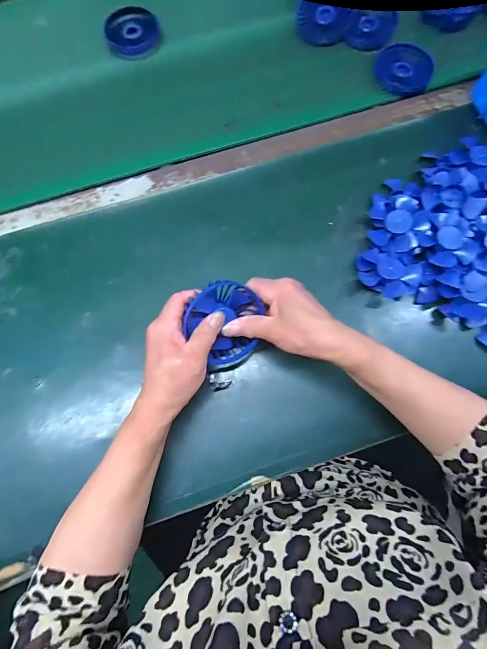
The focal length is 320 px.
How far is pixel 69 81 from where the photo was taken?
50.9 cm

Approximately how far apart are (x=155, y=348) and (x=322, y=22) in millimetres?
567

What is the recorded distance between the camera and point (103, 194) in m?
0.45

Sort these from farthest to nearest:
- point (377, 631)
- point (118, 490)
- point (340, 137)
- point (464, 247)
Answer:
point (340, 137) > point (464, 247) > point (118, 490) > point (377, 631)

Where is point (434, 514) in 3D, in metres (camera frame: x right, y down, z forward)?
(0.230, 0.229, 0.391)

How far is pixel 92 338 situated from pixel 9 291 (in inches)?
4.90

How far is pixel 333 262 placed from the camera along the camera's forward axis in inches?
17.05

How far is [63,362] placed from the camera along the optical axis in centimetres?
40.8

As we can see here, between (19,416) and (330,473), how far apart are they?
0.39 m

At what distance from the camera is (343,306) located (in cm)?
42.8

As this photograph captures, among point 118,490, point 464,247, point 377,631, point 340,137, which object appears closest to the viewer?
point 377,631

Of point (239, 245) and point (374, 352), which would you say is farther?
point (239, 245)

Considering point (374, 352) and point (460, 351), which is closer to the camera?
point (374, 352)

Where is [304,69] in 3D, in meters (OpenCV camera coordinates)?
(0.094, -0.391, 0.498)

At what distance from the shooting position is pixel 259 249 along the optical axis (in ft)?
1.45

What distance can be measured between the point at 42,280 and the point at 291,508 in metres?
0.40

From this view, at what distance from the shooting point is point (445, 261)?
39.6 cm

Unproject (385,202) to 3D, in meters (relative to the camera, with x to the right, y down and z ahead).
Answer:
(0.188, -0.162, 0.430)

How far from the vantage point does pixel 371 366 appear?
12.27 inches

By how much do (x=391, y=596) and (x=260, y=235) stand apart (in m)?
0.39

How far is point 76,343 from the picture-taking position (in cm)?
41.3

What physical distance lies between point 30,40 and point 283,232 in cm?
52.6

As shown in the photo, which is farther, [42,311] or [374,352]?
[42,311]
